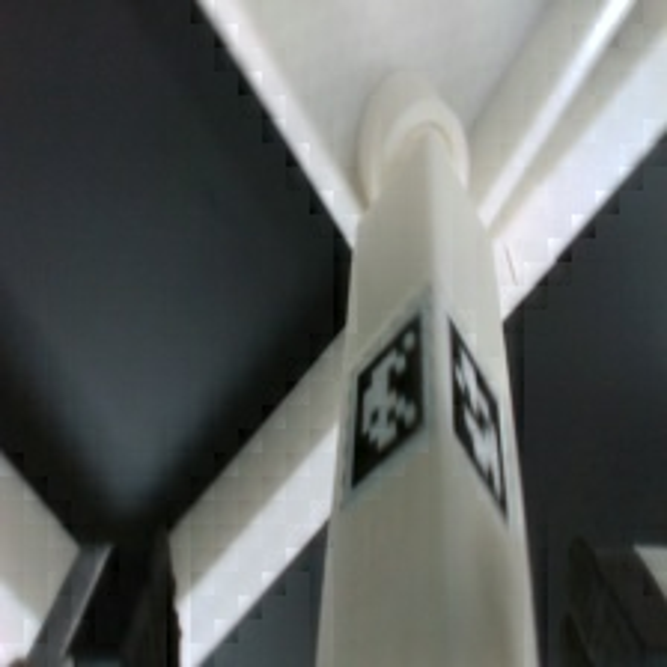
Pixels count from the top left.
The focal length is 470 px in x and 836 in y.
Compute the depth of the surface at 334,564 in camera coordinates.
0.105 meters.
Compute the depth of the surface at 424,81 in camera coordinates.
0.174 meters.
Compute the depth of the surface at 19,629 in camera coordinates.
0.175 meters.
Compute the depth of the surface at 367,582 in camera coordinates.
0.096 meters.
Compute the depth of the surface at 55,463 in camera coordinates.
0.195 meters.
